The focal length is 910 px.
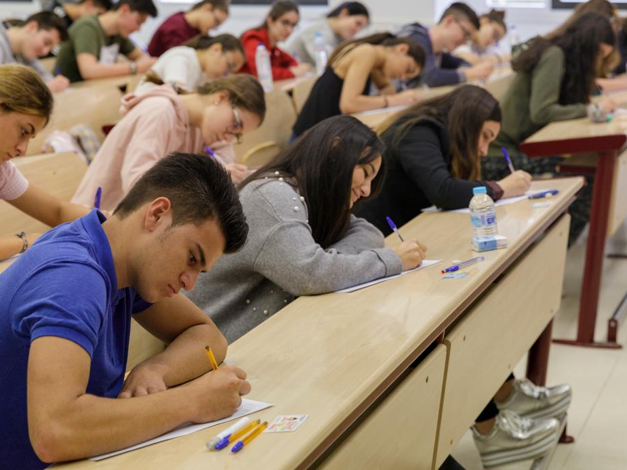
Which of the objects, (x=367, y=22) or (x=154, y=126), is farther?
(x=367, y=22)

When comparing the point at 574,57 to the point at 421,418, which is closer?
the point at 421,418

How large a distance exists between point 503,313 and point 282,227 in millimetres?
648

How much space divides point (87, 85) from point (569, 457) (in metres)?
3.32

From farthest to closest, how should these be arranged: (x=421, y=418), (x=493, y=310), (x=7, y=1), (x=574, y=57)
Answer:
(x=7, y=1)
(x=574, y=57)
(x=493, y=310)
(x=421, y=418)

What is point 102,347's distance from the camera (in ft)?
4.31

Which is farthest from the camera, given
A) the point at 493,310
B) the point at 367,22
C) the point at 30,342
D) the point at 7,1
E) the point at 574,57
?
the point at 7,1

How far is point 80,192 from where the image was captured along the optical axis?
2971mm

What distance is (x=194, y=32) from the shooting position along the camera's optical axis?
6079 mm

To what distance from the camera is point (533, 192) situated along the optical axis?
9.19 feet

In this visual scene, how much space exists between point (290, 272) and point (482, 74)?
4052mm

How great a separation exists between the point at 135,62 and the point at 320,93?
1.93 m

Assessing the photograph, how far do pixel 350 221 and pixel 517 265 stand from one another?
472 millimetres

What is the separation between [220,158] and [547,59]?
5.82ft

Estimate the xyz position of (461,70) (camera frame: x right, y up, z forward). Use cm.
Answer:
(94, 104, 576)

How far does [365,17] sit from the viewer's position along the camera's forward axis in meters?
6.19

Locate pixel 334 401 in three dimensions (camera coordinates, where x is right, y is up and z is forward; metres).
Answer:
(0.03, -0.25, 1.36)

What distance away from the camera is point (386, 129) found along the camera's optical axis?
9.81 ft

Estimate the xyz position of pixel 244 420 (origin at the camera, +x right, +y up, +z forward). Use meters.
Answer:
(-0.10, -0.26, 1.27)

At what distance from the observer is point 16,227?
2.79 meters

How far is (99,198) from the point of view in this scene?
2.35 m

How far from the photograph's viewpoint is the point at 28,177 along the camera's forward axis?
2.87 metres

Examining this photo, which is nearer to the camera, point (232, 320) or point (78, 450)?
point (78, 450)
